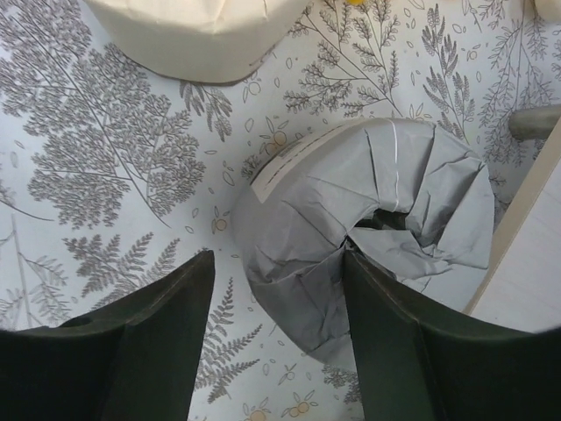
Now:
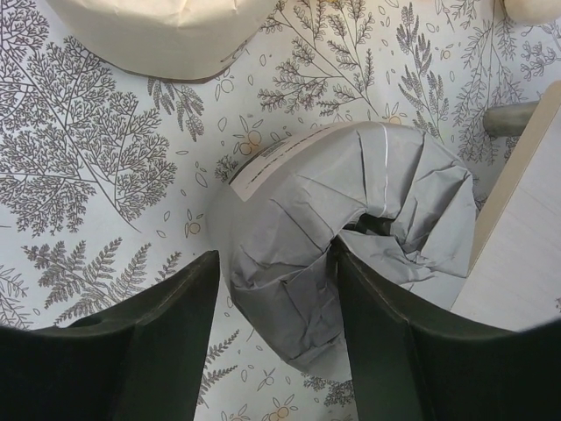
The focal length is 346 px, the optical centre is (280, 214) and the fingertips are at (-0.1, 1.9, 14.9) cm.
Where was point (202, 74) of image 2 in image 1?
[230, 77]
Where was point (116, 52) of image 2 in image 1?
[152, 57]
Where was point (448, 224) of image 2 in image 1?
[464, 216]
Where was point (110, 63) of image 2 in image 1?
[146, 68]
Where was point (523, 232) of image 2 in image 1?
[550, 237]
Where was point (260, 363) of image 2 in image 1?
[282, 358]
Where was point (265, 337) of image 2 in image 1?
[285, 330]
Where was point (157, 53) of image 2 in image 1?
[191, 59]
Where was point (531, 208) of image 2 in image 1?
[559, 211]
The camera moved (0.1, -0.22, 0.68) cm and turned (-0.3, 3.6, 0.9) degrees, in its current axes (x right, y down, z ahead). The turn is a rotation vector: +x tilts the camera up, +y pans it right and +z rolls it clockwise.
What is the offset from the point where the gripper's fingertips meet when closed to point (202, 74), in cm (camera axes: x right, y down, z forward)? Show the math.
Match in image 1: (230, 77)
Lens distortion: small
Without the rotation = (230, 77) rotated by (0.3, -3.6, -0.9) degrees = (205, 74)
Disparity in x = 205 - 202 = 3 px, too small to triangulate
Estimated depth: about 18.7 cm
Right of the camera = (x - centre x) * depth / focal length = (202 - 280) * 18.7 / 346 = -4.2 cm
Down from the camera = (y - centre y) * depth / focal length = (74 - 214) * 18.7 / 346 = -7.6 cm
From the fingertips = (right, down, depth) - fingertips = (-4.2, -7.6, 18.7) - (-0.1, 1.9, 14.9) = (-4.1, -9.5, 3.8) cm
If I closed now, would that point be between the fingertips? no
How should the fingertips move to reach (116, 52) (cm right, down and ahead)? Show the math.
Match in image 1: (152, 57)
Lens distortion: small
Without the rotation = (152, 57) rotated by (0.3, -3.6, -0.9) degrees = (124, 53)
Disparity in x = 124 - 116 = 8 px, too small to triangulate
Estimated depth: about 15.1 cm
Right of the camera: about -7.3 cm
Down from the camera: about -7.2 cm
From the fingertips = (right, down, depth) - fingertips = (-7.3, -7.2, 15.1) - (-0.1, 1.9, 14.9) = (-7.2, -9.1, 0.2) cm
If I closed now, would that point be between the fingertips? no
